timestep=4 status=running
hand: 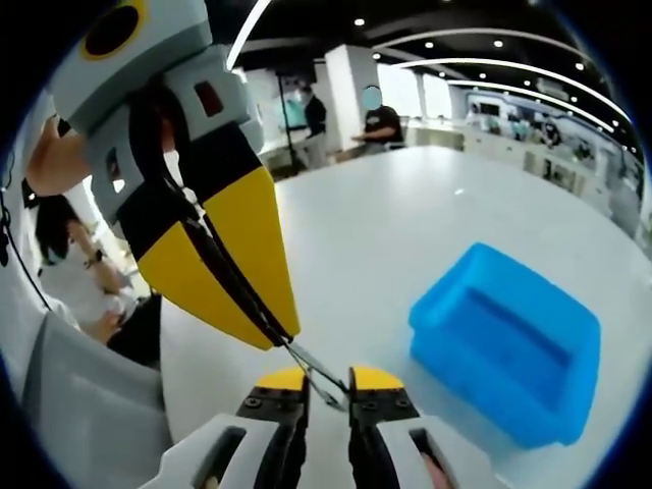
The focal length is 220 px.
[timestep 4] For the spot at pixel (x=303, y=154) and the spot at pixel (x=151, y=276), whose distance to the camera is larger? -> the spot at pixel (x=303, y=154)
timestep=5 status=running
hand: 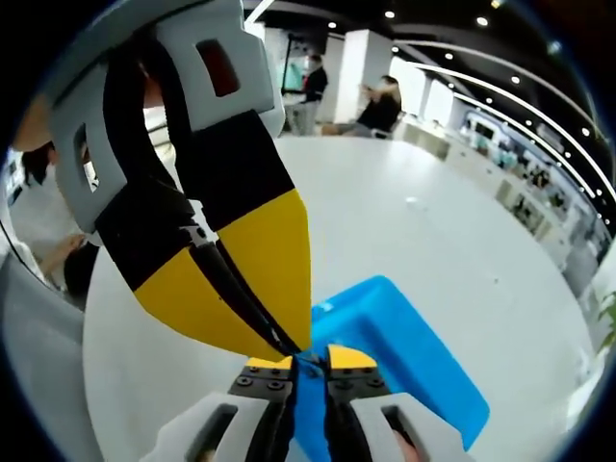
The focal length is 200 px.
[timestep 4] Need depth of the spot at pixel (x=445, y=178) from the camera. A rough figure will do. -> around 48 cm
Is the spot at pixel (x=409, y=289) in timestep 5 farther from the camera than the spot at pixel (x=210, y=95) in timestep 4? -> yes
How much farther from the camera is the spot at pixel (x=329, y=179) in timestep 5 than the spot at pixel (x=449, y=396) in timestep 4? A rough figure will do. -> 28 cm
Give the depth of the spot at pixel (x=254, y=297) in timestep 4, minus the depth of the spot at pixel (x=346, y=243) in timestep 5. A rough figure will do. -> -21 cm
